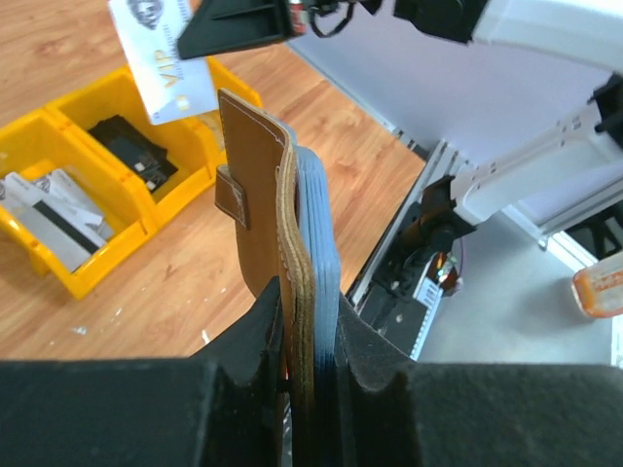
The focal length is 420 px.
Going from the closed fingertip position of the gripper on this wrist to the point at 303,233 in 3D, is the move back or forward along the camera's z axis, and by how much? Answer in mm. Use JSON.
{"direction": "back", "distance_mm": 55}

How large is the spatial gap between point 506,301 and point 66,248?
693 millimetres

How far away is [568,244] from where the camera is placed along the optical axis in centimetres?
90.3

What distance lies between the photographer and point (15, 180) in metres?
0.475

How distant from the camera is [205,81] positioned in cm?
32.5

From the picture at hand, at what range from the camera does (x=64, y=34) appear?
2.023 ft

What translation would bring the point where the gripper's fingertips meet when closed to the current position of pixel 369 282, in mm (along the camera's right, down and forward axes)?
(89, 55, 493)

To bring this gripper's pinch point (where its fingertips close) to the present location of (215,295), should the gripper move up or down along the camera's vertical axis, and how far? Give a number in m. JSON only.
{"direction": "down", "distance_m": 0.058}

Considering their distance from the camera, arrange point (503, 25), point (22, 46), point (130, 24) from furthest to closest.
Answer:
point (22, 46) > point (503, 25) > point (130, 24)

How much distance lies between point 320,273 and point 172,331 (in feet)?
1.462

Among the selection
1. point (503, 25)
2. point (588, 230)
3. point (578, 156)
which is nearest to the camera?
point (503, 25)

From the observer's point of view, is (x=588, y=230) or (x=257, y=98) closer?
(x=257, y=98)

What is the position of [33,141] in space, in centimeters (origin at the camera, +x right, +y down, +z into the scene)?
(-31.8, -10.5, 47.8)

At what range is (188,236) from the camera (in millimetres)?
551

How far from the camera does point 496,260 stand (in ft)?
2.601

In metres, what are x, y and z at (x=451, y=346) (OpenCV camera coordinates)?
(0.216, 0.176, 0.647)

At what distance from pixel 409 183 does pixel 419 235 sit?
0.582ft

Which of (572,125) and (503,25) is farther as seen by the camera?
(572,125)

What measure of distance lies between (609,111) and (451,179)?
0.209 meters

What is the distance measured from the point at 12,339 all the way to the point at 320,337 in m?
0.458

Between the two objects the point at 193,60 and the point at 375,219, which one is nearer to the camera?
the point at 193,60

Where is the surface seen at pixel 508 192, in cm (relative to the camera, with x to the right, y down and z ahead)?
(24.7, -5.2, 52.5)

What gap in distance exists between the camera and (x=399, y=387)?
1.32 inches

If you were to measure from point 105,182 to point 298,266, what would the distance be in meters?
0.458

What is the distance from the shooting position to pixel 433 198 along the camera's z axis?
61.3 centimetres

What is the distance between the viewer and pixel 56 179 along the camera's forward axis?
50.5 cm

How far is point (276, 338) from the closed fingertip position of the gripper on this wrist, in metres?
0.057
